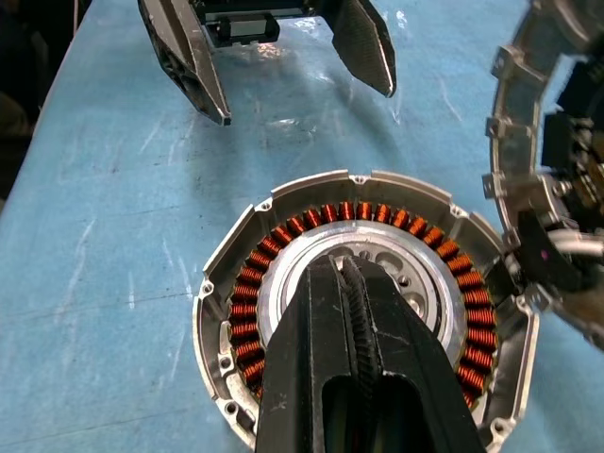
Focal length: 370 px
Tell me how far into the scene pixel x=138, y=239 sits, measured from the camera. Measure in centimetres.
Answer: Around 16.4 centimetres.
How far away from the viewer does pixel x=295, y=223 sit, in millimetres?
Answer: Around 127 millimetres.
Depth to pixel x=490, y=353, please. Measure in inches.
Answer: Around 4.0 inches.
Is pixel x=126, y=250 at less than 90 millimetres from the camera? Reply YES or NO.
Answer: NO.
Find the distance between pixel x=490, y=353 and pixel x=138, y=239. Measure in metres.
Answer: Around 0.141 metres.
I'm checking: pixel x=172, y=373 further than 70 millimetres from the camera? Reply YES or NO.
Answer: YES.
